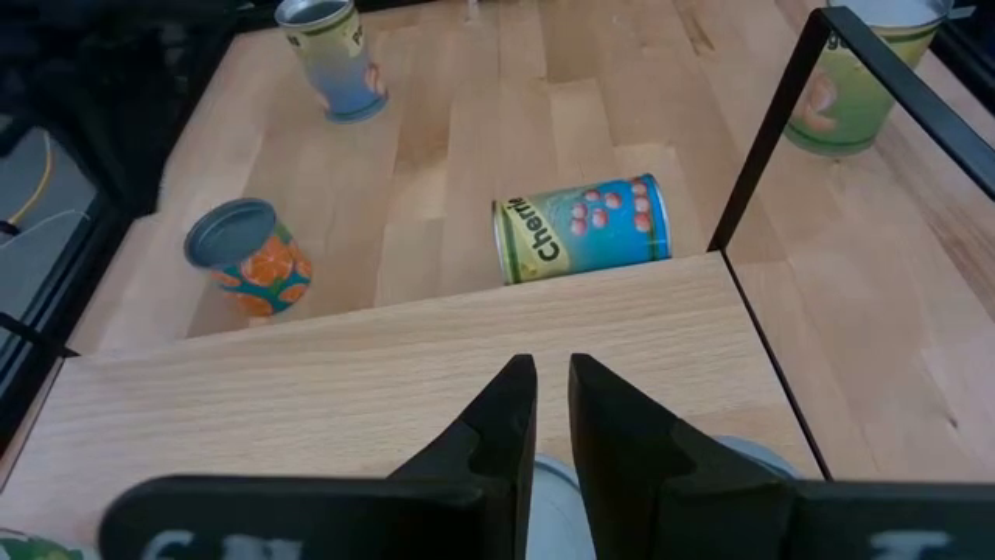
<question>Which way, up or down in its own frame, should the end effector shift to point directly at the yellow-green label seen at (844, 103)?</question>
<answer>Up.</answer>
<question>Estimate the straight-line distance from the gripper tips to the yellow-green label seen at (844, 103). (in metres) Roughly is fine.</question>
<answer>~0.35 metres.</answer>
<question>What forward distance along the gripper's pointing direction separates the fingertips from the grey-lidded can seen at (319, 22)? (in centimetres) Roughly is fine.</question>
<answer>~37 centimetres.</answer>
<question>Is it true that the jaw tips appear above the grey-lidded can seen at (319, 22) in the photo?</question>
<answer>No.</answer>
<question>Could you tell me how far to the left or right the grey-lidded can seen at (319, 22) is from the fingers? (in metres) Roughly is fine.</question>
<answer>0.16 metres to the left.</answer>
